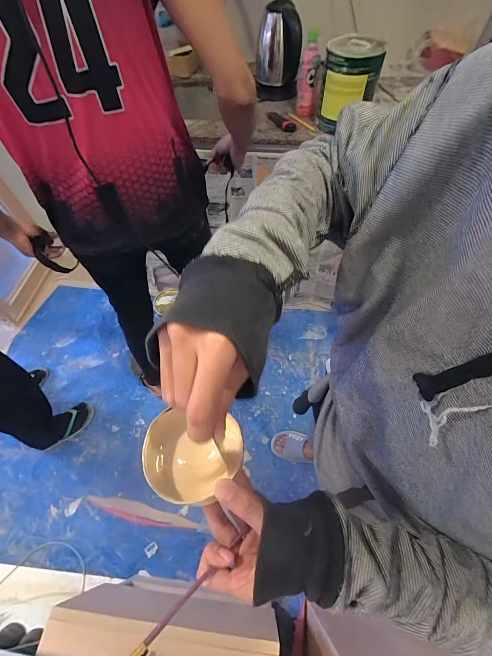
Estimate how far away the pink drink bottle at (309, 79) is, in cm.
97.1
